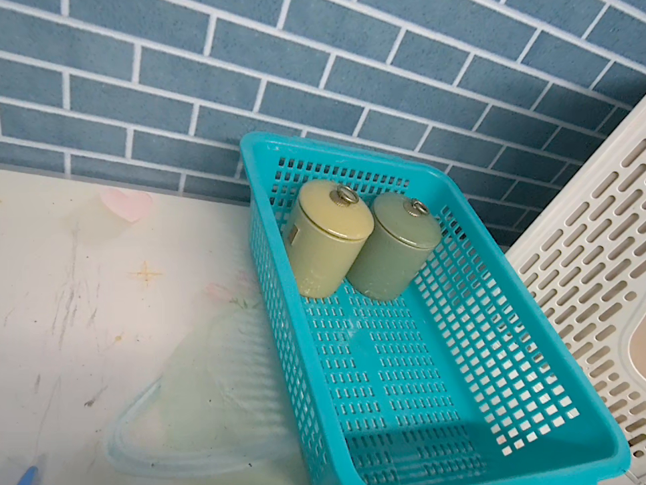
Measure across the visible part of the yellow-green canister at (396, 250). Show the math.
Real span ≈ 11.0 cm
Opposite edges: (378, 300), (415, 199)
Span in pixels = √((415 − 378)² + (300 − 199)²) = 108 px
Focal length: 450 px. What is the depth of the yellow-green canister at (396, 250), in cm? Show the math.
Depth = focal length × real span ÷ span in pixels = 450 × 11.0 ÷ 108 = 45.8 cm
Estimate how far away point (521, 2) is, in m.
0.461
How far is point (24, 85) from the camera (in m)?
0.430
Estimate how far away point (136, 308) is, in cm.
40.2
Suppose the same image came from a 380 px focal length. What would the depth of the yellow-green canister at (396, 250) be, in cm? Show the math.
Depth = focal length × real span ÷ span in pixels = 380 × 11.0 ÷ 108 = 38.7 cm
